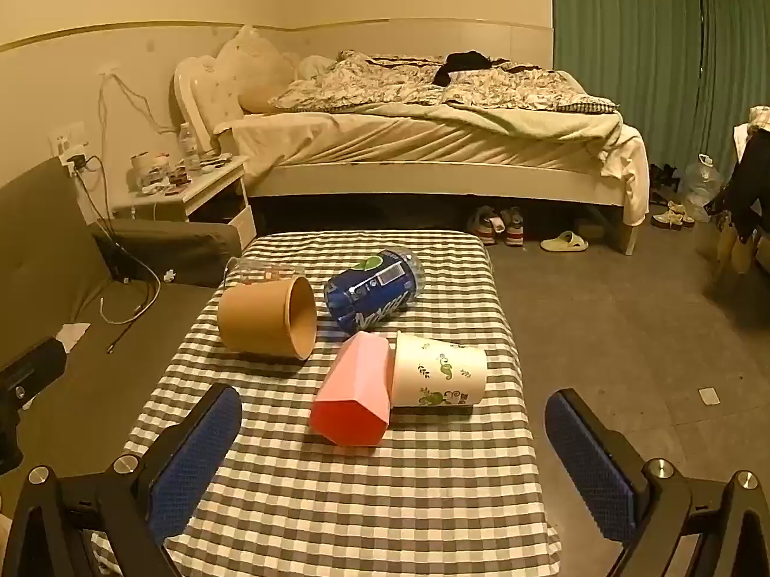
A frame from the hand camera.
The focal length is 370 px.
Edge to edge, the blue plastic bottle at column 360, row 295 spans seven centimetres.
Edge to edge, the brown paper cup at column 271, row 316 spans eight centimetres.
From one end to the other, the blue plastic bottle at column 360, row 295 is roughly twelve centimetres.
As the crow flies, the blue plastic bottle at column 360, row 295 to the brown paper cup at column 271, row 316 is ten centimetres.
